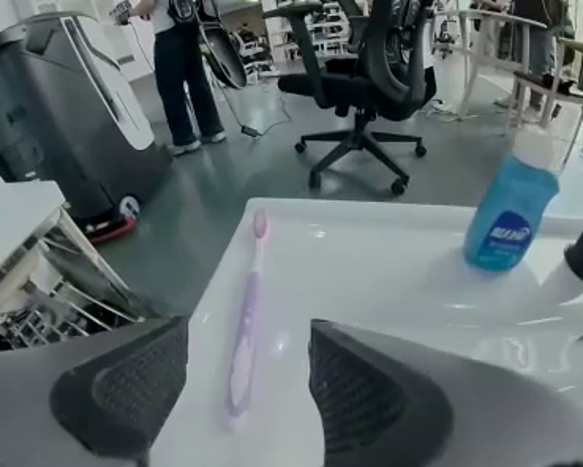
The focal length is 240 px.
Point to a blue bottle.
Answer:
(514,213)

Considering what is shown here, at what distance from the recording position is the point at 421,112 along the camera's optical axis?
5.241ft

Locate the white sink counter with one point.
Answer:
(376,251)

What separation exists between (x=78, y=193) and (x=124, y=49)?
6.916 ft

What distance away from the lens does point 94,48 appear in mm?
686

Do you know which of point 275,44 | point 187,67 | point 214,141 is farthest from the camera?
point 275,44

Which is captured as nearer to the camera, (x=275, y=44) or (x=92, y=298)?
(x=92, y=298)

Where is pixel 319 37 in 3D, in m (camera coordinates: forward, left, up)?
(4.561, -0.844, 4.546)

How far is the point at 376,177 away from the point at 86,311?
141.9 centimetres

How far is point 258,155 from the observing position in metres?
1.404

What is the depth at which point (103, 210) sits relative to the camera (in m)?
0.877

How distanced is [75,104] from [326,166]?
3.864ft

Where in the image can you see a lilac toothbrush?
(244, 322)

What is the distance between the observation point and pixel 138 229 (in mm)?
1002

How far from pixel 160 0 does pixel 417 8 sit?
4.379ft

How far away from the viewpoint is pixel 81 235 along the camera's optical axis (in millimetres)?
488

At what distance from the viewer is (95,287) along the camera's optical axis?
80.7 cm

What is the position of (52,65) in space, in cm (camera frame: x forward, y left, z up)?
(51.4, 92.8, 65.5)

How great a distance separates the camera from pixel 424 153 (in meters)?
1.162

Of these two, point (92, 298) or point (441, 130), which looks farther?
point (441, 130)
